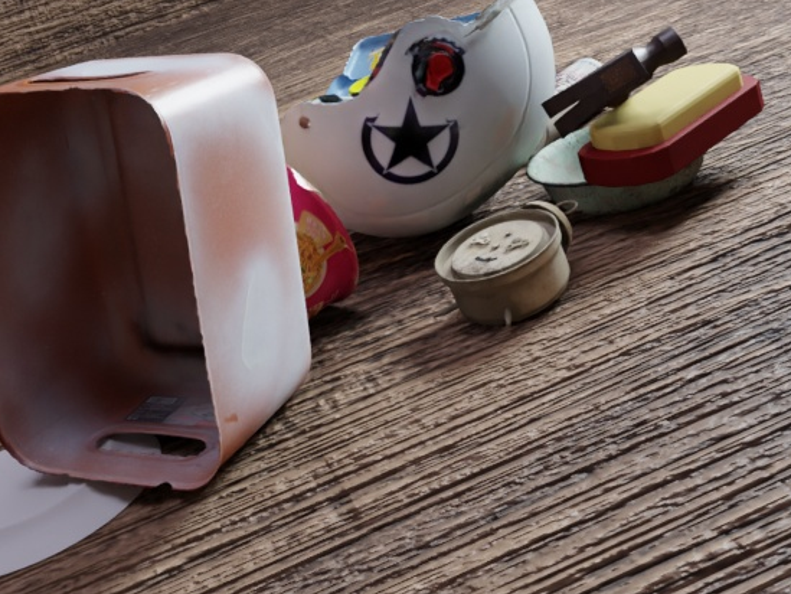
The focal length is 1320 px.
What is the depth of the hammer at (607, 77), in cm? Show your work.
Edge pixels: (553, 121), (683, 41)
Actual size parallel to the image plane: about 13.2 cm
Size in the image = sqrt((683 - 553)^2 + (121 - 41)^2) = 153 px
Distance = focal length * actual size / size in the image = 1320 * 13.2 / 153 = 113.9 cm
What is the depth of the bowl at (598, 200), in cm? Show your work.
Edge pixels: (533, 158), (677, 192)
Actual size parallel to the image plane: about 12.3 cm
Size in the image = sqrt((677 - 533)^2 + (192 - 158)^2) = 148 px
Distance = focal length * actual size / size in the image = 1320 * 12.3 / 148 = 109.7 cm
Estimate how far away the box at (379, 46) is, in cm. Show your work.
Edge pixels: (323, 102), (466, 13)
Actual size parallel to the image plane: about 17.8 cm
Size in the image = sqrt((466 - 323)^2 + (102 - 13)^2) = 168 px
Distance = focal length * actual size / size in the image = 1320 * 17.8 / 168 = 139.9 cm
